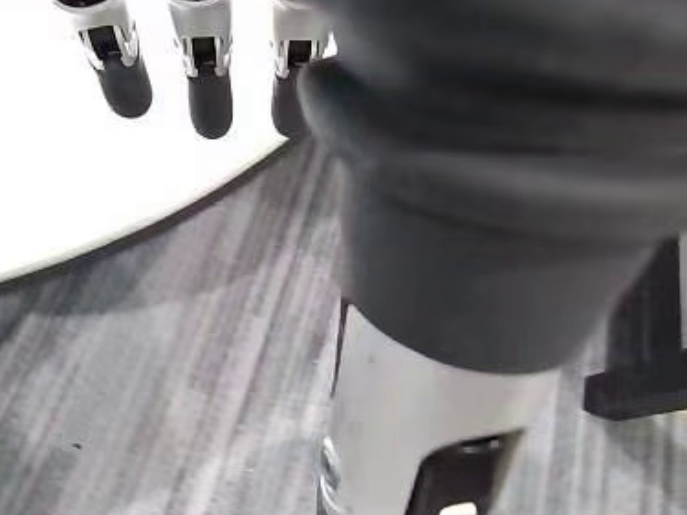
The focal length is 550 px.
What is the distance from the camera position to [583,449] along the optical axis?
0.67 meters

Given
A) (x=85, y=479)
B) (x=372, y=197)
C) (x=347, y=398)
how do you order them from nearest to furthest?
1. (x=372, y=197)
2. (x=347, y=398)
3. (x=85, y=479)

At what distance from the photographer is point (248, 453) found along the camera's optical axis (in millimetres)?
586

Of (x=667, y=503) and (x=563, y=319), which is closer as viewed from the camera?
(x=563, y=319)

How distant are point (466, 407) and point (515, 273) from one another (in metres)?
0.02

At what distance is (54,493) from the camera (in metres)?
0.53

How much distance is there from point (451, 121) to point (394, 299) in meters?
0.03

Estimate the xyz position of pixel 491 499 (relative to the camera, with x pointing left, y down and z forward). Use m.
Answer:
(-0.025, 0.042, 0.100)

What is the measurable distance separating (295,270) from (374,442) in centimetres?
59.2

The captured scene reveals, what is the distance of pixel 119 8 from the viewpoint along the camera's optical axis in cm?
12.7

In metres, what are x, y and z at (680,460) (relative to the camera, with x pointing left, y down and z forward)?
(-0.375, 0.229, 0.684)

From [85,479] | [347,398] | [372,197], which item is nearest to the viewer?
[372,197]

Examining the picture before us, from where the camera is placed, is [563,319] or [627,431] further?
[627,431]

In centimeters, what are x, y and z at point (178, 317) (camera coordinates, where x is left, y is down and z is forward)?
(19.2, 7.0, 62.8)

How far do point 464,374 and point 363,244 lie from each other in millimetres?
23

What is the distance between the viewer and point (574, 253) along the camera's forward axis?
2.60 inches

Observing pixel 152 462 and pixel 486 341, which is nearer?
pixel 486 341

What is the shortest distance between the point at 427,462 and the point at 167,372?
0.56 metres

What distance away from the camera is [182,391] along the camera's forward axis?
598 mm

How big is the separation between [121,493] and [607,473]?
1.735 feet

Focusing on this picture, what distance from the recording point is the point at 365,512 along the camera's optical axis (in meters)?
0.10

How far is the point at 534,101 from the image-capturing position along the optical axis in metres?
0.06

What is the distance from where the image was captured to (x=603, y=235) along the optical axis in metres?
0.06
